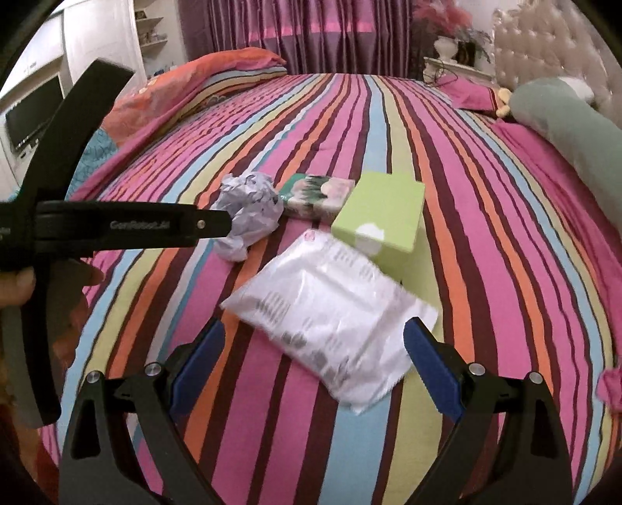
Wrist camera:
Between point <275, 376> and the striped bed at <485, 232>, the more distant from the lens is the striped bed at <485, 232>.
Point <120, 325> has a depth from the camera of 16.5 cm.
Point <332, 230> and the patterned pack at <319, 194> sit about 7.3 cm from each other.
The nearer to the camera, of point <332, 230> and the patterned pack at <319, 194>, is point <332, 230>.
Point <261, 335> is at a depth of 16.0 cm.
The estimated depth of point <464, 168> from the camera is 29.0 cm.
